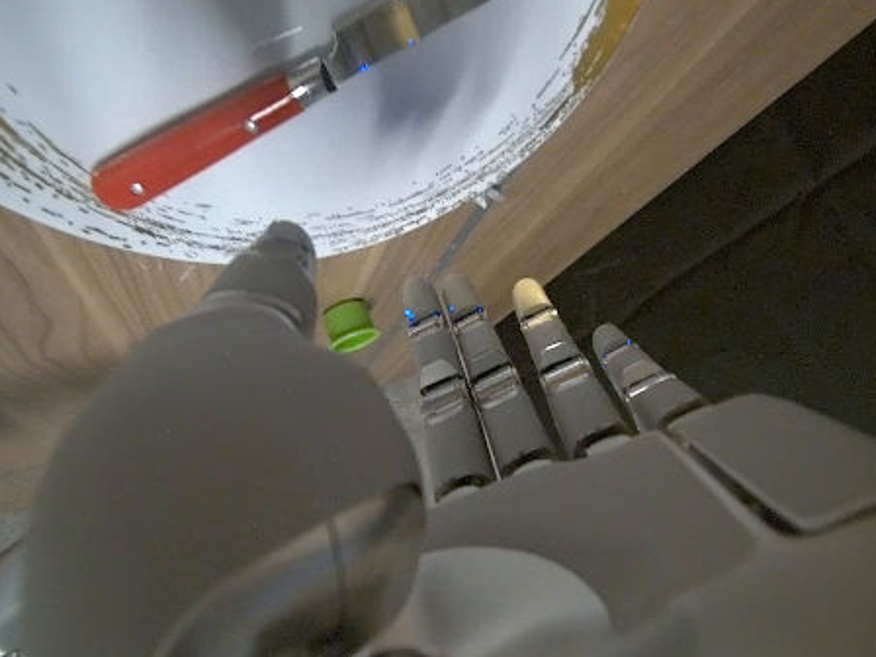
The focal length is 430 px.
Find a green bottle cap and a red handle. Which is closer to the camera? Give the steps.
Green bottle cap: pixel (347, 327), depth ≈ 40.4 cm
Red handle: pixel (208, 151), depth ≈ 17.2 cm
Depths: 17.2 < 40.4
Answer: red handle
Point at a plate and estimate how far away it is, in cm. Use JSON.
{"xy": [442, 137], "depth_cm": 23.7}
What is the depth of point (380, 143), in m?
0.22
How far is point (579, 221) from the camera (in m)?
0.47
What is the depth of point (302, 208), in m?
0.24
